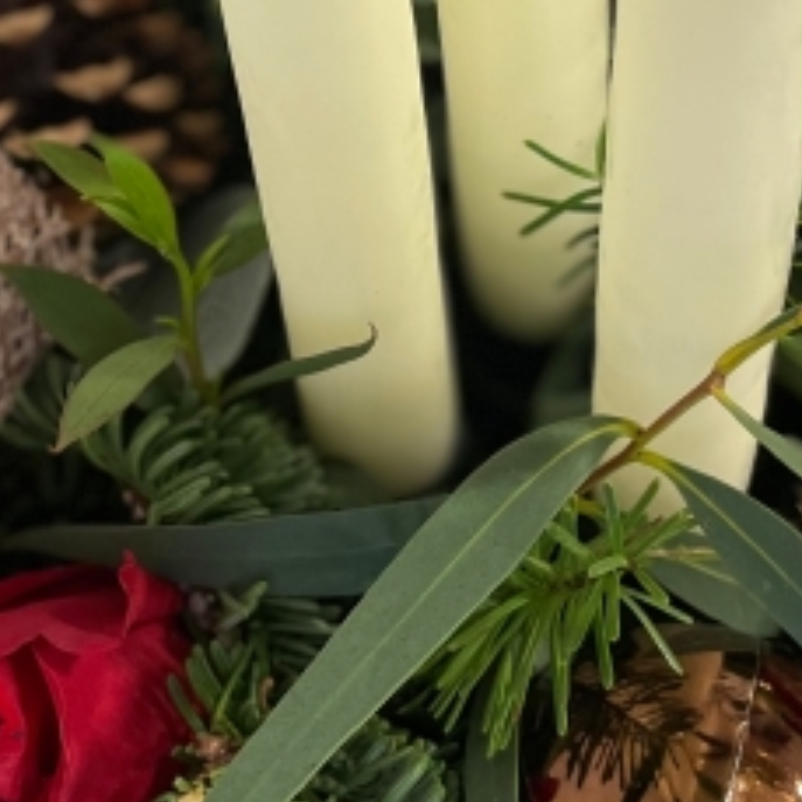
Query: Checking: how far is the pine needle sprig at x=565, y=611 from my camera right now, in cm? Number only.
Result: 35.0
